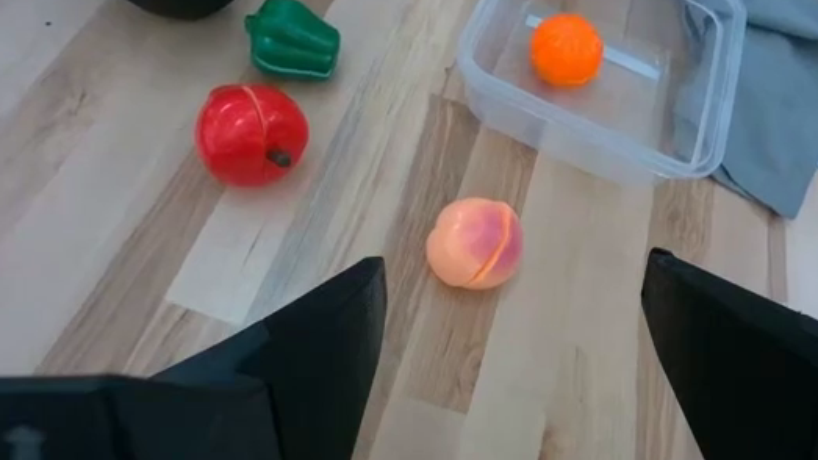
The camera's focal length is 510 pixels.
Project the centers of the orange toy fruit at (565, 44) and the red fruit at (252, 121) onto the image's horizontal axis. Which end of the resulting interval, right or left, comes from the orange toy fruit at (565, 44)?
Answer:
right
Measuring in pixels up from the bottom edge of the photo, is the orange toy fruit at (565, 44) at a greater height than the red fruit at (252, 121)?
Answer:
yes
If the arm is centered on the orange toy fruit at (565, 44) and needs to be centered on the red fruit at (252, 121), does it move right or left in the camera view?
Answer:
left
